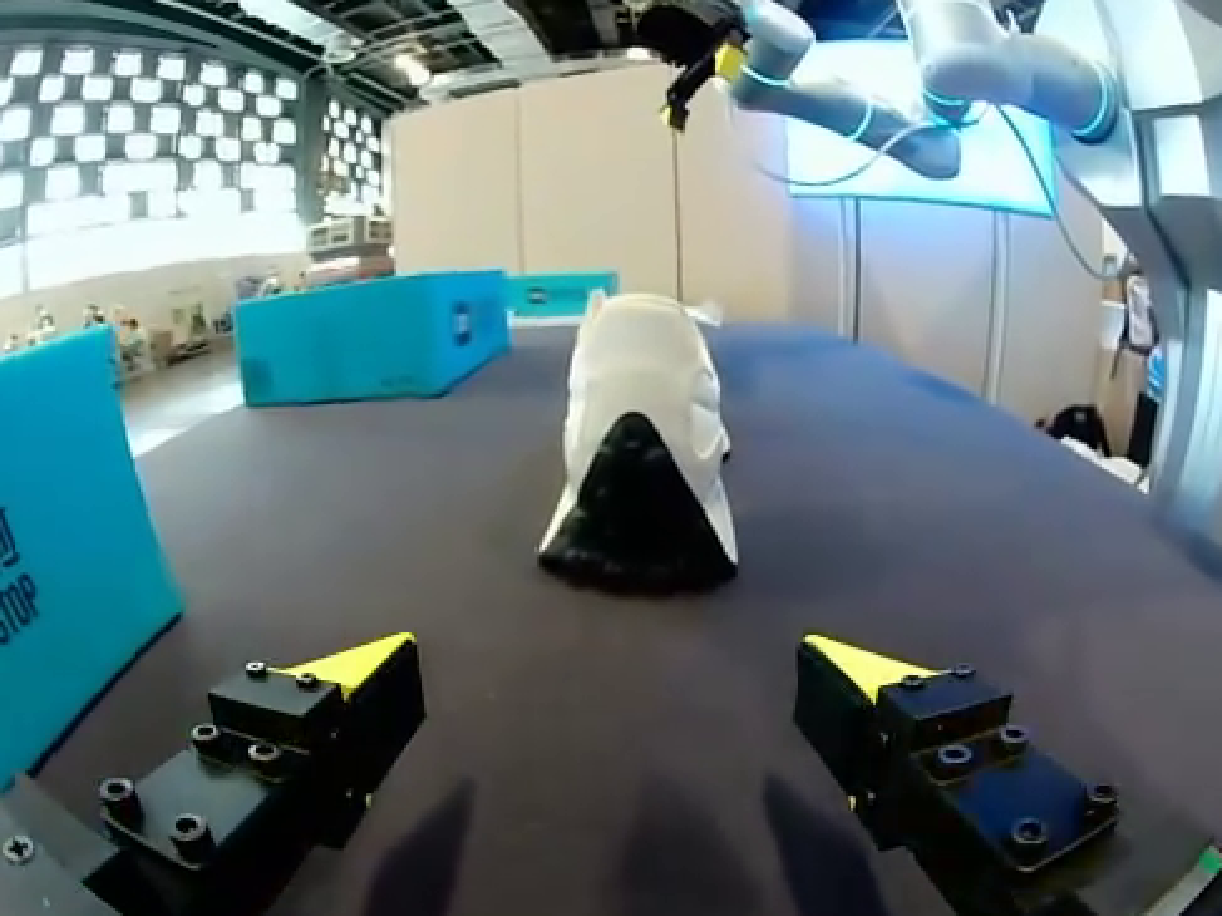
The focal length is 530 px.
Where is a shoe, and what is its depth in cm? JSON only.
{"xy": [638, 452], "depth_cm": 20.1}
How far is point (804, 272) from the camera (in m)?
2.206
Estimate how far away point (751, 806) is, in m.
0.120
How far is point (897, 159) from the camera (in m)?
0.737
